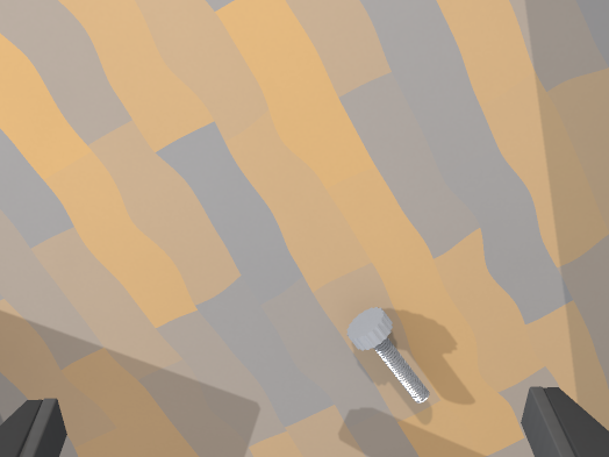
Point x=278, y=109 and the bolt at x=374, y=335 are 0.051 metres apart.
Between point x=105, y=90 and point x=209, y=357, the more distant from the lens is point x=209, y=357.
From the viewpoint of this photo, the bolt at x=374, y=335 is 0.136 metres away.
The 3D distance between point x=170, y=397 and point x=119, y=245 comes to 0.040 metres.
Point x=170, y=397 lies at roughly 0.153 metres from the camera.
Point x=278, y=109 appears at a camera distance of 0.128 metres.
